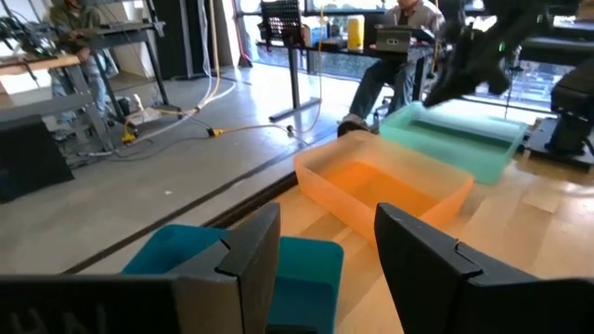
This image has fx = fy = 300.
The scene depth at the surface at (225, 140) is 2.90m.
Between the surface at (195, 171) and the surface at (319, 213), the object deeper in the scene is the surface at (195, 171).
From the surface at (225, 140) to the surface at (412, 90) it is 1.72m.
Between the surface at (189, 224) and the surface at (412, 90), the nearer to the camera turns out to be the surface at (189, 224).
The range from the camera to the surface at (131, 53) is 4.52m.
Seen from the camera, the surface at (368, 93) lies at a depth of 2.61m.
The surface at (131, 53) and the surface at (368, 93) sit about 3.85m from each other.
